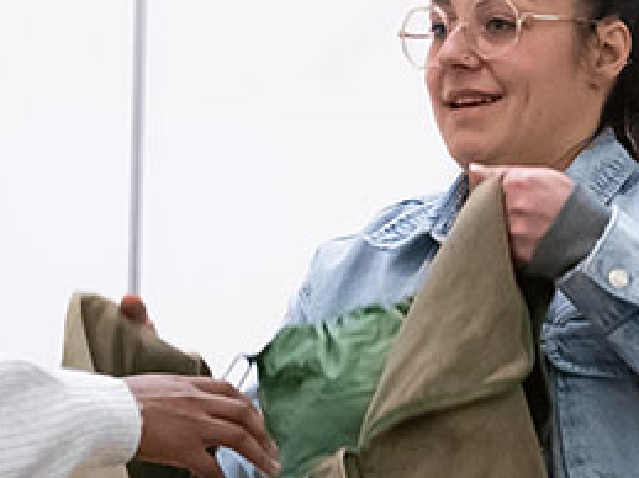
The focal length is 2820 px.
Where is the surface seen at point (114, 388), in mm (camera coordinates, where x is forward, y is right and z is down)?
(1730, -126, 92)

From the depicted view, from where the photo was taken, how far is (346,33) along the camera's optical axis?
3.85m

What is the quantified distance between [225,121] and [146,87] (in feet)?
0.46

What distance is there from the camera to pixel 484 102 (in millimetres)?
2199

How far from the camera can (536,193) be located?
2.00 metres

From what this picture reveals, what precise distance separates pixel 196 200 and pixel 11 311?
33 cm

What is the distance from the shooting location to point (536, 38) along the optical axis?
219 centimetres

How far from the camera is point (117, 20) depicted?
358cm

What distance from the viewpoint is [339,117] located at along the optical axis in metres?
3.86

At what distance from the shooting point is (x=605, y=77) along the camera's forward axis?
2.23 metres

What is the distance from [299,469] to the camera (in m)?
1.99

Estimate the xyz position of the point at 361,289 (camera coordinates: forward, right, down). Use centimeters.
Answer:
(225, 3, 4)

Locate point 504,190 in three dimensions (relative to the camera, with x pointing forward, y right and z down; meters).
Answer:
(2.01, 0.13, -0.03)

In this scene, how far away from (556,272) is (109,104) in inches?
64.9

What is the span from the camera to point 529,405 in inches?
80.5

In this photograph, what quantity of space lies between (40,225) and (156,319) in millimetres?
203
